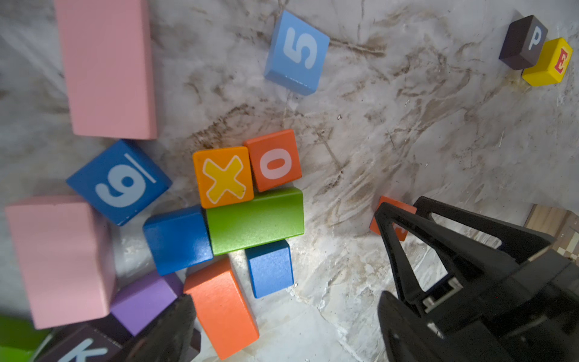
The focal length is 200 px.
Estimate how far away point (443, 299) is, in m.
0.116
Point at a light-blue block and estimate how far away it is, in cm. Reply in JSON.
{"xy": [175, 230], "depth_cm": 11.0}
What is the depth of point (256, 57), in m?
0.118
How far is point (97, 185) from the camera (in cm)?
9.4
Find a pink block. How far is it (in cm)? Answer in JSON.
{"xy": [59, 230], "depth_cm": 9.3}
